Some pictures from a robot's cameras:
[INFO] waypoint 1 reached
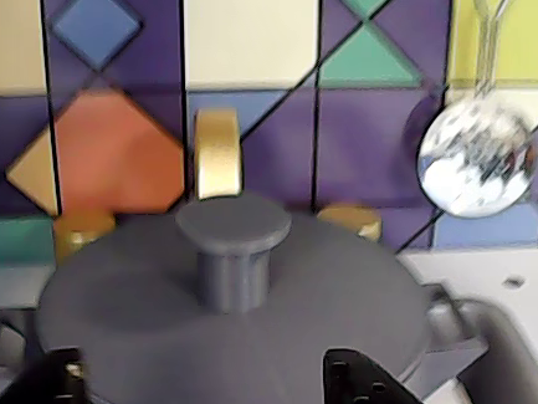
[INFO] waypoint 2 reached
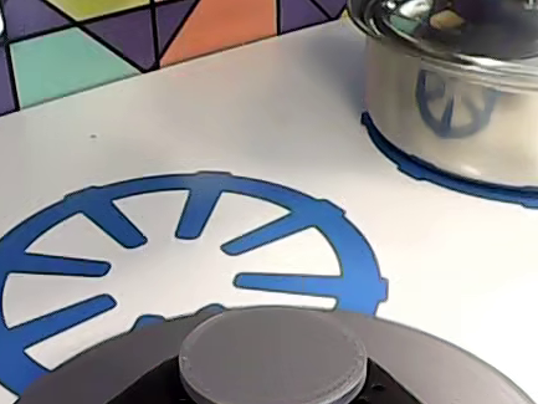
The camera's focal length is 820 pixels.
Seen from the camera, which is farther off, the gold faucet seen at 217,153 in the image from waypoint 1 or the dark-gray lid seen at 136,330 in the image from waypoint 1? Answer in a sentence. The gold faucet is the more distant one.
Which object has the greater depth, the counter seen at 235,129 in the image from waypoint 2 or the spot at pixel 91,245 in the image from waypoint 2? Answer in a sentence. I'd go with the counter seen at 235,129 in the image from waypoint 2.
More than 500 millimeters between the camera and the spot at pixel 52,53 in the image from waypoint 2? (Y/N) N
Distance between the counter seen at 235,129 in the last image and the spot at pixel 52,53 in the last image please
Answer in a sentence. They're about 74 millimeters apart.
